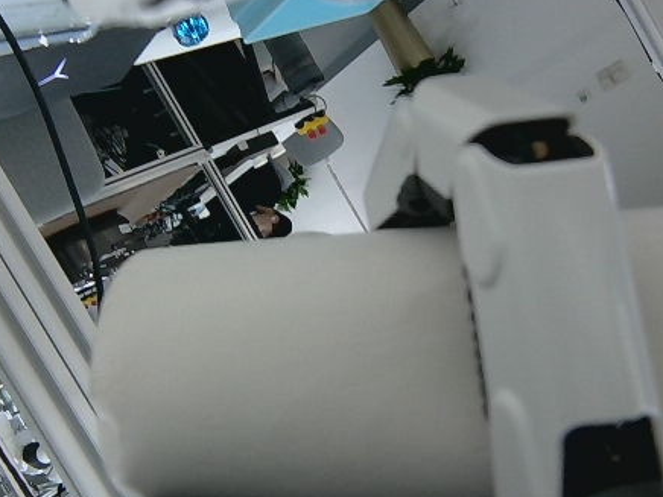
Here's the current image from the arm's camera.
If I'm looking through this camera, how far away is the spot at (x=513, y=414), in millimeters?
94 millimeters.
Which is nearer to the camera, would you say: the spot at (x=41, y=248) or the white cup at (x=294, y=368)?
The white cup at (x=294, y=368) is the nearer one.
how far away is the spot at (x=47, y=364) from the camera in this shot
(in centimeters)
About 42.6 centimeters.
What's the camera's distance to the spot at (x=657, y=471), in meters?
Depth: 0.088 meters.
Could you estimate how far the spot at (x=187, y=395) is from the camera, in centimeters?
Close to 11.8 centimeters.
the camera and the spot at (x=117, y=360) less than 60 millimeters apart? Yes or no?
No.
